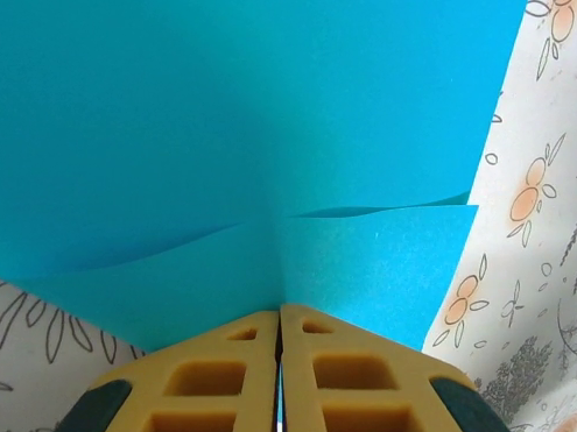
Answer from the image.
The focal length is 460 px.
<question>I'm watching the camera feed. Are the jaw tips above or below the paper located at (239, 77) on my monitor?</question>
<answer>In the image, the jaw tips are below the paper located at (239, 77).</answer>
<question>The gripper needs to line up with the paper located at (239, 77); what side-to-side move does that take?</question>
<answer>To line the gripper up with the paper located at (239, 77), it needs to move 0.6 cm to the left.</answer>
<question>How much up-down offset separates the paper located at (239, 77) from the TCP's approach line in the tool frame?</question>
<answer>The gripper-frame vertical offset from the gripper line to the paper located at (239, 77) comes out to 5.3 cm up.</answer>
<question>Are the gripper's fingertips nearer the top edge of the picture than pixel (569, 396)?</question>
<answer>Yes.</answer>
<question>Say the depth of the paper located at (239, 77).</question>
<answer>The paper located at (239, 77) is at a depth of 6.9 cm.</answer>
